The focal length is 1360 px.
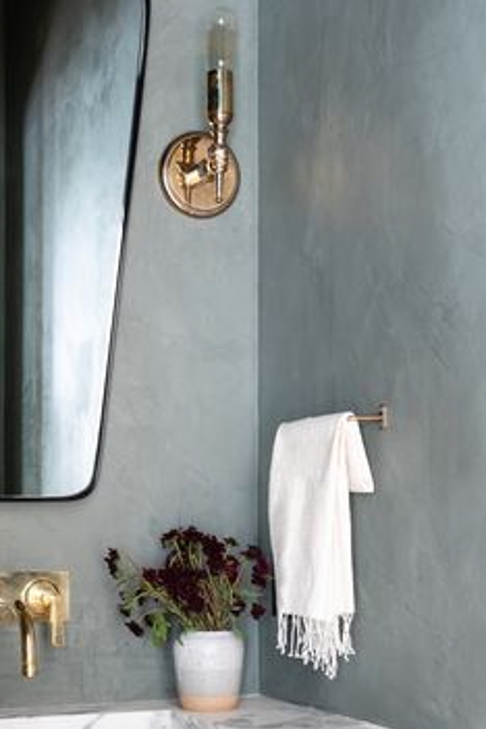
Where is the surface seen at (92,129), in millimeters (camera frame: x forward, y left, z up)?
(2232, 244, 376)

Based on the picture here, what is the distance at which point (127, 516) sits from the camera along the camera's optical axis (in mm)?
2200

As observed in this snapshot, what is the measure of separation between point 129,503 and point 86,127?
610 mm

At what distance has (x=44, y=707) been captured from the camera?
2.09 meters

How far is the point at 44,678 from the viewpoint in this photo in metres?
2.11

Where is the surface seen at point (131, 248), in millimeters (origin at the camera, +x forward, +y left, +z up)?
(2271, 185, 190)

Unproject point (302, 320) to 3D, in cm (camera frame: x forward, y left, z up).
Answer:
(218, -9, 7)

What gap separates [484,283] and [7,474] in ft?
2.70

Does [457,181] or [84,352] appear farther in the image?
[84,352]

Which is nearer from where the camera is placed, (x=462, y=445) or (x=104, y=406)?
(x=462, y=445)

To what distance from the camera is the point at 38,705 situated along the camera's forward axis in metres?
2.10

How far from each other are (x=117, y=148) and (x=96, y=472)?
1.75 ft

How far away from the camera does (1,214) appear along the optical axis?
2152mm

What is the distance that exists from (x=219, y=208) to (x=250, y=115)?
175 mm

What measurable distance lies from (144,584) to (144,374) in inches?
13.7

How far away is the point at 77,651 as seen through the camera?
2.14 m

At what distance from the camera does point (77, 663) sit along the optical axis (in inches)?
84.3

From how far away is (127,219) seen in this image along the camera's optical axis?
89.3 inches

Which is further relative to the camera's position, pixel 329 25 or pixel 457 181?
pixel 329 25

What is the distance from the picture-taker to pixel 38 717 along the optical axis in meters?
2.01

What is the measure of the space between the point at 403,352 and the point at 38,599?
69 cm
